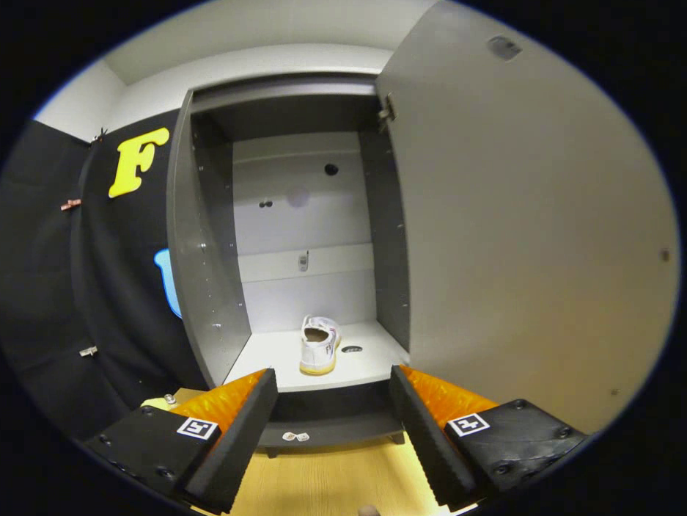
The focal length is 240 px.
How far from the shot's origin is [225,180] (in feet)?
1.572

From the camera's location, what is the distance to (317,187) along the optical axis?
1.932 ft

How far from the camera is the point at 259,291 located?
1.918 feet

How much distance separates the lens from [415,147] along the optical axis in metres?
0.275

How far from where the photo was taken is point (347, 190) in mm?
602

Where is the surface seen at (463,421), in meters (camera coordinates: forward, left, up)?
(0.063, -0.048, -0.071)

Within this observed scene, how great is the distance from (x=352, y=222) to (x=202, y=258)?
0.380m

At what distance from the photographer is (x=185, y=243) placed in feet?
0.949

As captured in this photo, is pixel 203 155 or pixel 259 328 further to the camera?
pixel 259 328

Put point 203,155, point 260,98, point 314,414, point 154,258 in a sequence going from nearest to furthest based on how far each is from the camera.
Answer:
point 260,98, point 203,155, point 314,414, point 154,258

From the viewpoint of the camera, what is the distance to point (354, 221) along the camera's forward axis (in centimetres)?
61.1

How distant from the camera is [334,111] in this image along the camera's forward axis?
1.291ft

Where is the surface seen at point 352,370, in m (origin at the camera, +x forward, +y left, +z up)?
(0.363, -0.016, -0.215)

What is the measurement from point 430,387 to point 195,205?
0.398 m

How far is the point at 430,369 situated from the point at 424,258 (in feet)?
0.603

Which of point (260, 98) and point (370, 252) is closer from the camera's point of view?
point (260, 98)

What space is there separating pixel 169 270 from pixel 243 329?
0.345 m

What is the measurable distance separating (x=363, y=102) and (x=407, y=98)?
0.423ft

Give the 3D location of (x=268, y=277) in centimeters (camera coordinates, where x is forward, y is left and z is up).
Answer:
(58.7, 19.0, -5.6)

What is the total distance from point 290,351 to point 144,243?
601 mm

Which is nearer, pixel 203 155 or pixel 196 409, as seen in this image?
pixel 196 409

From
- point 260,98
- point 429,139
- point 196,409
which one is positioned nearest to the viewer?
point 196,409

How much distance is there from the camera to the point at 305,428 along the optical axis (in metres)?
0.380
